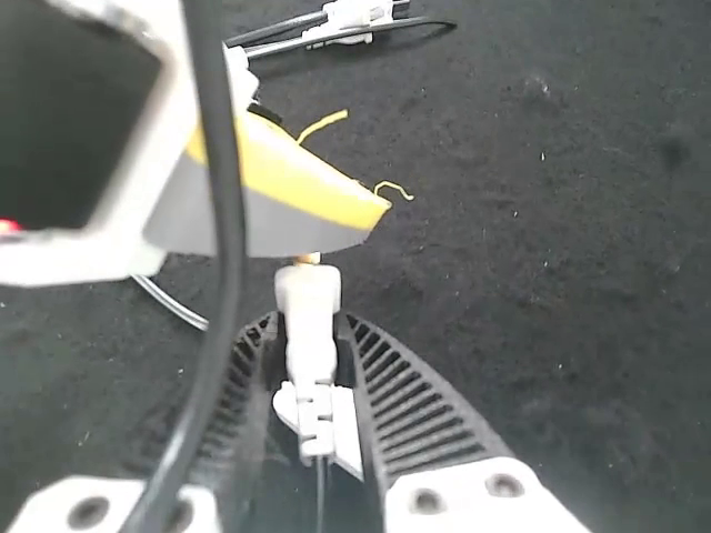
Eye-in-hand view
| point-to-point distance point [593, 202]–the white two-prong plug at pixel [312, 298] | 17.6 cm. |
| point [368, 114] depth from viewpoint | 26.7 cm. |
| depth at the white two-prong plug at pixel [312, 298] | 12.3 cm. |
